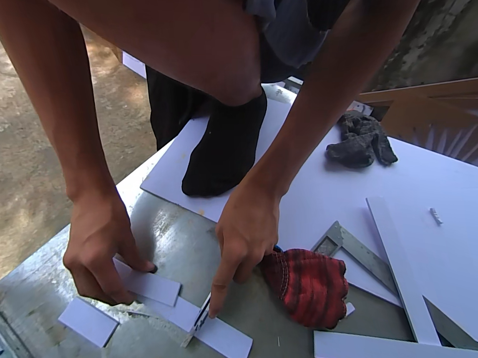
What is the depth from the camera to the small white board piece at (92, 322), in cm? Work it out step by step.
Edge pixels: (66, 307), (111, 336)
Real size across the line of sight: about 6.6 cm
Apparent size = sqrt((111 - 66)^2 + (336 - 307)^2) = 54 px
Focal length: about 230 px
Depth = focal length * real size / apparent size = 230 * 6.6 / 54 = 28.1 cm
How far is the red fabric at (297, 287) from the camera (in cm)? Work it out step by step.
Edge pixels: (259, 268), (345, 268)
Real size across the line of sight: about 11.1 cm
Apparent size = 345 - 259 = 86 px
Depth = focal length * real size / apparent size = 230 * 11.1 / 86 = 29.7 cm
